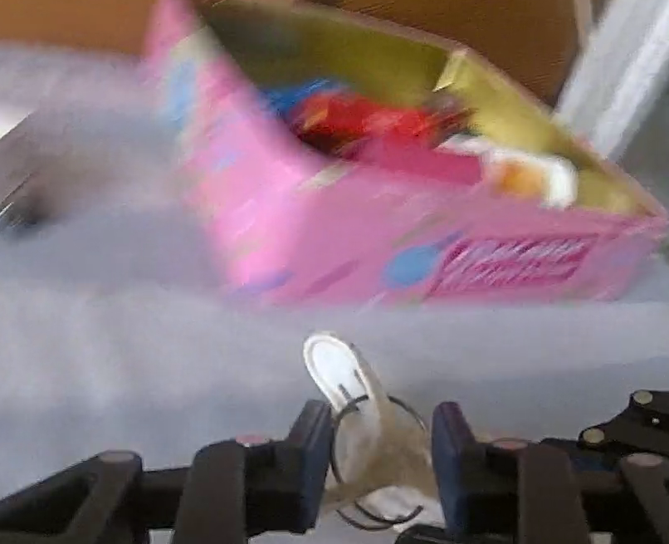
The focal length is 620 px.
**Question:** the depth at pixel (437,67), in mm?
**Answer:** Relative to the camera, pixel (437,67) sits at a depth of 569 mm.

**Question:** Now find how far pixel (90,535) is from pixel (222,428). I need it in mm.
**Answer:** The estimated distance from pixel (90,535) to pixel (222,428) is 132 mm.

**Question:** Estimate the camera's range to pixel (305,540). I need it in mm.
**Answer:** In this image, the depth of pixel (305,540) is roughly 179 mm.

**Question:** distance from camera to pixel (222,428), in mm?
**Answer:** Seen from the camera, pixel (222,428) lies at a depth of 203 mm.

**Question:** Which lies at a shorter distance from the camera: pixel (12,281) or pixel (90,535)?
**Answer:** Weighing pixel (12,281) against pixel (90,535) for camera distance, the nearer is pixel (90,535).

